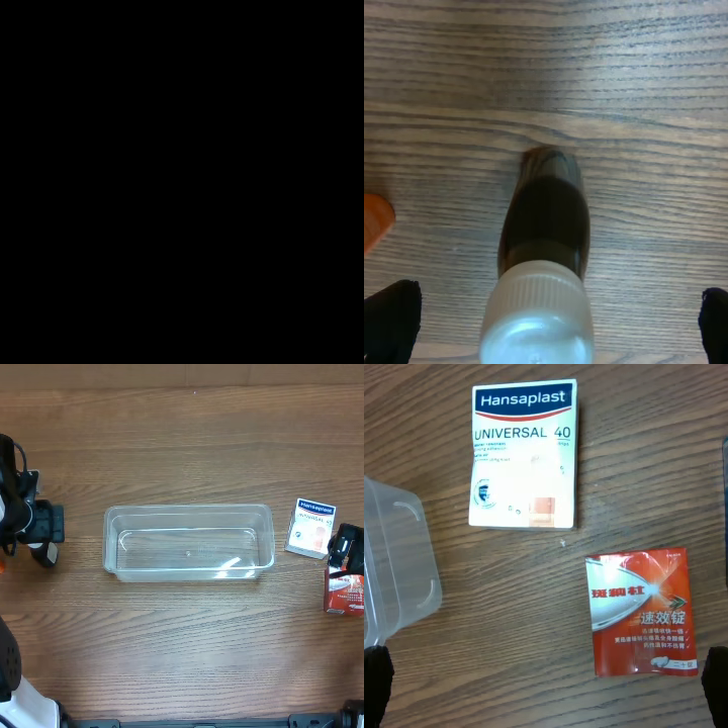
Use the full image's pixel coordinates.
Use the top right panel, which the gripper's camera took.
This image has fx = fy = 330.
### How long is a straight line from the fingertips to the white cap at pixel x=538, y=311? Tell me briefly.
The distance separating the white cap at pixel x=538, y=311 from the fingertips is 1.5 centimetres.

